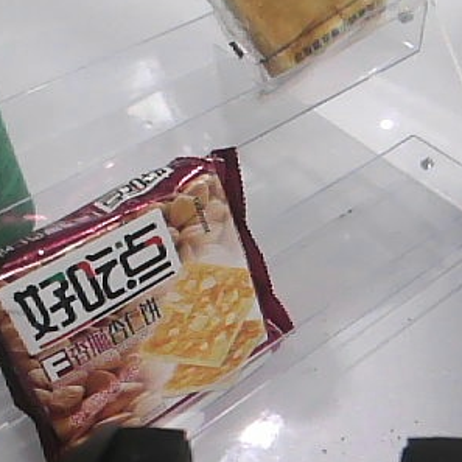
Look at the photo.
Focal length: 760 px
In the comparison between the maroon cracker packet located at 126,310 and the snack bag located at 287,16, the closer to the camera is the maroon cracker packet.
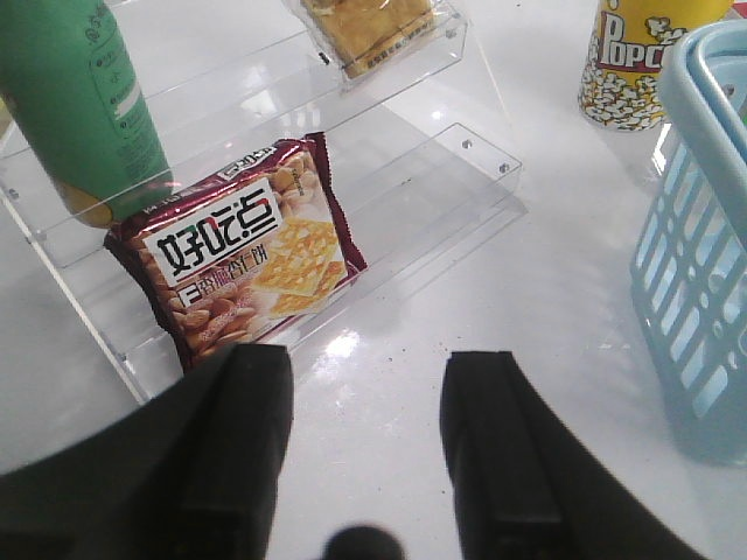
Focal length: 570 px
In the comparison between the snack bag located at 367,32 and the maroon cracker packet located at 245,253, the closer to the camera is the maroon cracker packet.
